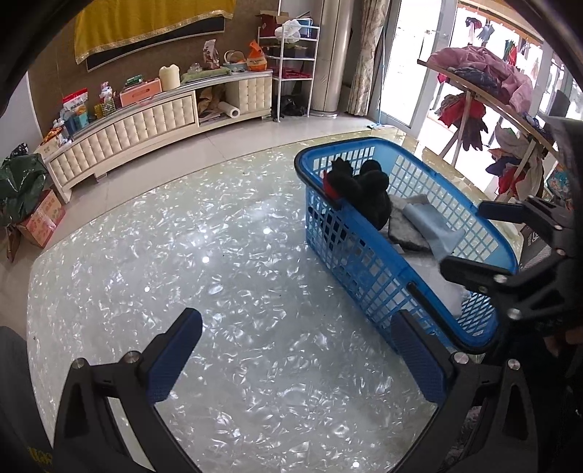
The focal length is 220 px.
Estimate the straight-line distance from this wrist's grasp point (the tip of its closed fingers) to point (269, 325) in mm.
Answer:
128

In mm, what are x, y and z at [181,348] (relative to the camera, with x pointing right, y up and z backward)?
(-48, -45, -79)

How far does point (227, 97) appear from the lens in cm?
140.7

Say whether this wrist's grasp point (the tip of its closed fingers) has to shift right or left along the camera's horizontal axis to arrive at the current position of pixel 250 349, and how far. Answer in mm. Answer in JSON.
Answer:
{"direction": "left", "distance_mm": 48}

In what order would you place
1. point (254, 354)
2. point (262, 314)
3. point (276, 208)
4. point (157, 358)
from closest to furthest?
point (157, 358), point (254, 354), point (262, 314), point (276, 208)

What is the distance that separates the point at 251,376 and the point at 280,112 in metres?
1.787

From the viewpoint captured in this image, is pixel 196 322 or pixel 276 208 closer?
pixel 196 322

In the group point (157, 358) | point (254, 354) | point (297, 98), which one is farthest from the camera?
point (297, 98)

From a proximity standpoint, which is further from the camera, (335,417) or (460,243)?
(460,243)

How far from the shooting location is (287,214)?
34.9cm

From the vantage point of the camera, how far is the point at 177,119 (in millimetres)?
1136

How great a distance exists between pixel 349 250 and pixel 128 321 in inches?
11.18

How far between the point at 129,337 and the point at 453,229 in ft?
1.438

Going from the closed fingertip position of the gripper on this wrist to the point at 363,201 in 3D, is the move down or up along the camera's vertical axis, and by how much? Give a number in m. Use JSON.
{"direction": "up", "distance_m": 0.071}

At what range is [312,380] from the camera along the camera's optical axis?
0.675 feet

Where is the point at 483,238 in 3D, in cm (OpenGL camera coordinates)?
(23.4, 0.6, -20.3)

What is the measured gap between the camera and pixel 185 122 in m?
1.183

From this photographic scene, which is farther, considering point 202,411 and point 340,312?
point 340,312

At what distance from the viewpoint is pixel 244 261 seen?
0.955 feet

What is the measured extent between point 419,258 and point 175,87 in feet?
4.880

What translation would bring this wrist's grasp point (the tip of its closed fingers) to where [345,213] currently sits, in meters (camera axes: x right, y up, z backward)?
(0.041, 0.060, -0.046)

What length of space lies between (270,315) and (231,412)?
0.402 feet

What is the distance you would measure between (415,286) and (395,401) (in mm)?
162

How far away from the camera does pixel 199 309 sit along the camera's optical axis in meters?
0.243

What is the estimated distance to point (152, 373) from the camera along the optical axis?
5.6 cm

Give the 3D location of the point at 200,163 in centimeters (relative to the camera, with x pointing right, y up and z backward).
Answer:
(-54.0, 46.0, -113.9)

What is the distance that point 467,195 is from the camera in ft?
1.496
